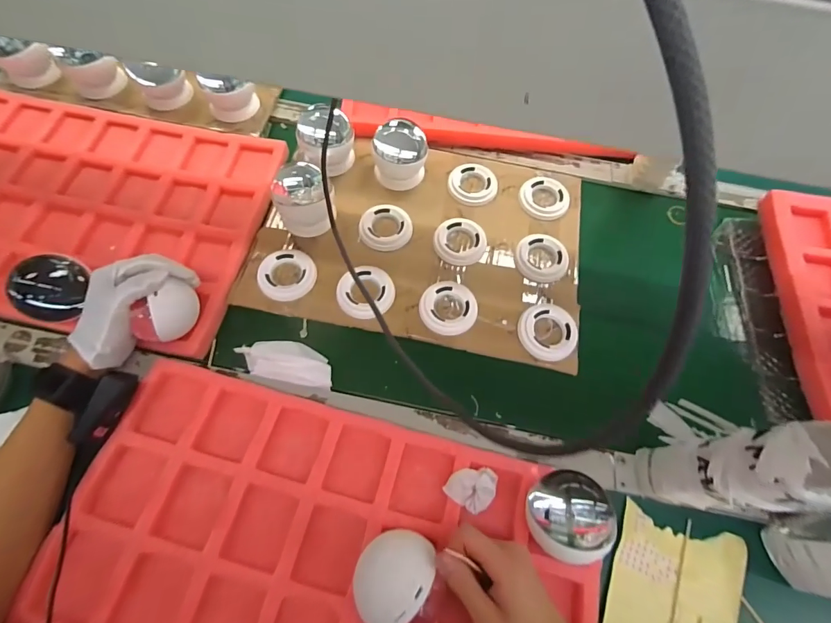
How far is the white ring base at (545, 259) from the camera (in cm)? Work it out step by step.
Edge pixels: (514, 258), (569, 258)
Physical size ≈ 7.4 cm
Size in the image = 569 − 514 = 55 px
Focal length ≈ 410 px
Distance = focal length × physical size / size in the image = 410 × 7.4 / 55 = 55.2 cm
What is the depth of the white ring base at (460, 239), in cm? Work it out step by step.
Edge pixels: (433, 242), (487, 242)
Physical size ≈ 7.4 cm
Size in the image = 487 − 433 = 54 px
Distance = focal length × physical size / size in the image = 410 × 7.4 / 54 = 56.2 cm
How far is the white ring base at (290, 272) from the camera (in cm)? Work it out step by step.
Edge pixels: (256, 275), (317, 275)
Physical size ≈ 7.8 cm
Size in the image = 317 − 256 = 61 px
Distance = focal length × physical size / size in the image = 410 × 7.8 / 61 = 52.4 cm
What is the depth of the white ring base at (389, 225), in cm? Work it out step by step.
Edge pixels: (358, 228), (413, 228)
Physical size ≈ 7.5 cm
Size in the image = 413 − 358 = 55 px
Distance = focal length × physical size / size in the image = 410 × 7.5 / 55 = 55.9 cm
